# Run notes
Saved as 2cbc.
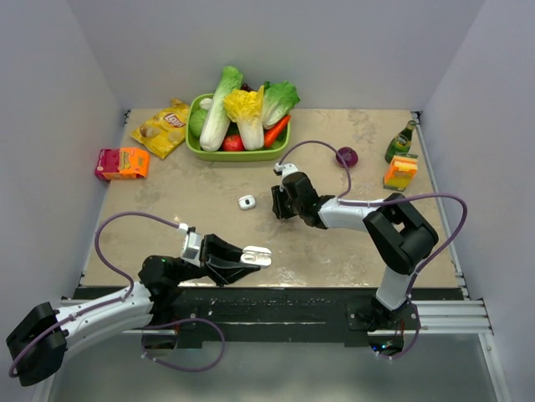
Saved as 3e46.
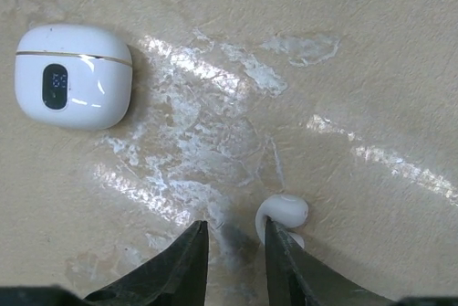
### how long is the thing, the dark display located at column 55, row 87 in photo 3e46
approx. 0.018 m

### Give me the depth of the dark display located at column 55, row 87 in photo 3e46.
approx. 0.151 m

